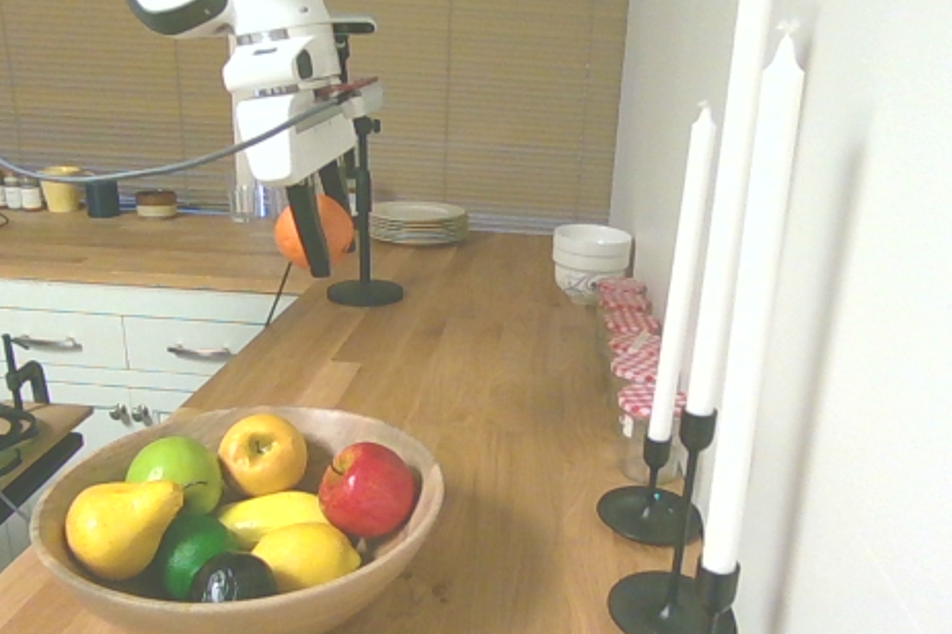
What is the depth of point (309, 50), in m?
0.68
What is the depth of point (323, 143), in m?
0.75
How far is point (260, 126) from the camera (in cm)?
65.6
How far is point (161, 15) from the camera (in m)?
0.69
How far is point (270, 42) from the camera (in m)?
0.68
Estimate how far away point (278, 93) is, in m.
0.66
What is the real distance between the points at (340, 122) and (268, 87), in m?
0.14
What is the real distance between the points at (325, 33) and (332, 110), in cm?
9.2
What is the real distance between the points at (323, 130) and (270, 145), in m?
0.10
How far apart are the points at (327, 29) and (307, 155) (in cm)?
11.1
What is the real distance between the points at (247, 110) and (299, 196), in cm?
9.2
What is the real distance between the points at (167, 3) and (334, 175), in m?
0.21
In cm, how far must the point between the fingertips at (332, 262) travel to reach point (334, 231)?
3.9
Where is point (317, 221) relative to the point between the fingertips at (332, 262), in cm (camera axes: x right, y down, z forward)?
-0.2, -3.3, -5.8
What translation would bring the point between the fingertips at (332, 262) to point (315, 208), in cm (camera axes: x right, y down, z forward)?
-0.3, -4.4, -6.1
